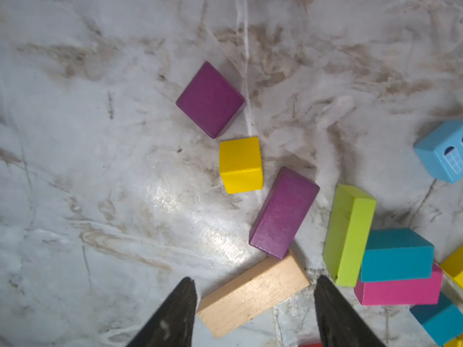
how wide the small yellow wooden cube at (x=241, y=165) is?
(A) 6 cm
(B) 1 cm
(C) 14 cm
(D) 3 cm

D

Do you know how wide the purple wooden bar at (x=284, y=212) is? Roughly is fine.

3 cm

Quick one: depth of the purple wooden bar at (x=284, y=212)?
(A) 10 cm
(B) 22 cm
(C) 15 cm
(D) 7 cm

C

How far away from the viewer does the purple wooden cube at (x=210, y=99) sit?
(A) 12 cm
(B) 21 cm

A

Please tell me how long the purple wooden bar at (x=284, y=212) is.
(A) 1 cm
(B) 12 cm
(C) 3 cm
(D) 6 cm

D

